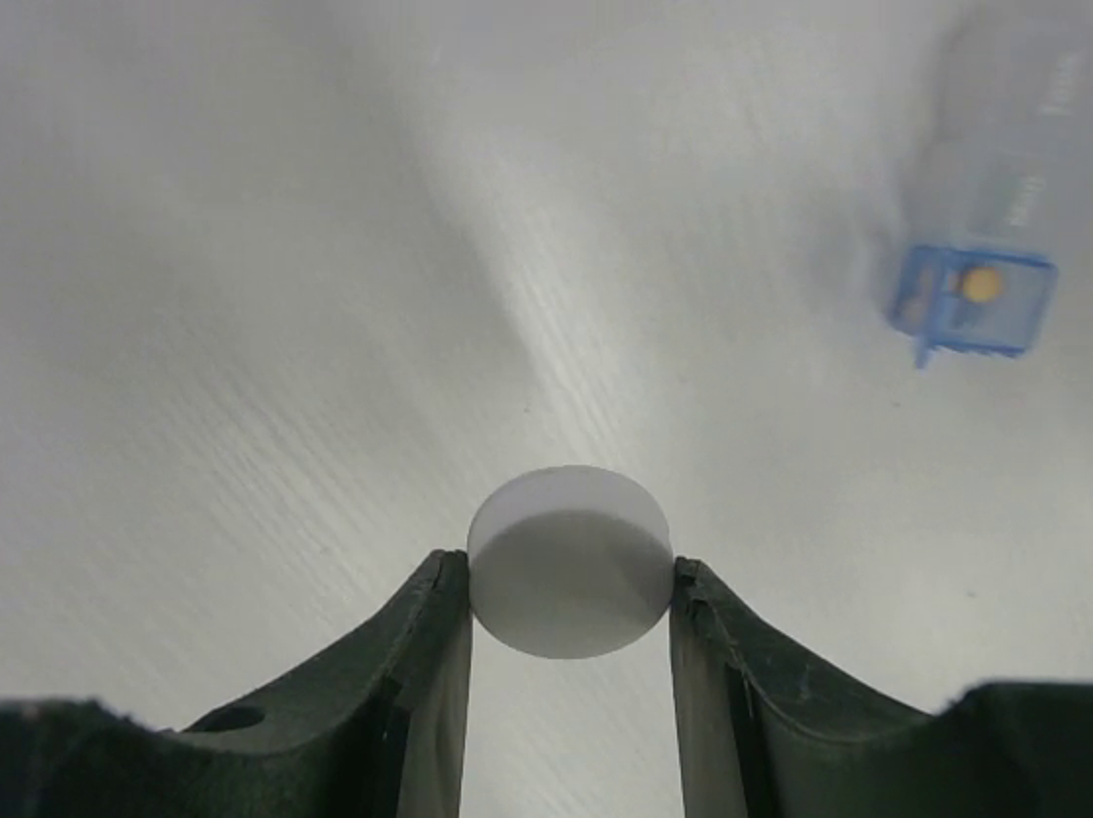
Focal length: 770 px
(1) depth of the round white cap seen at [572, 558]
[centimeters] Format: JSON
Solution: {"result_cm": 13.7}
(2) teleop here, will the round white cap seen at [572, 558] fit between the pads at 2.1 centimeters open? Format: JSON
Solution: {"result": false}
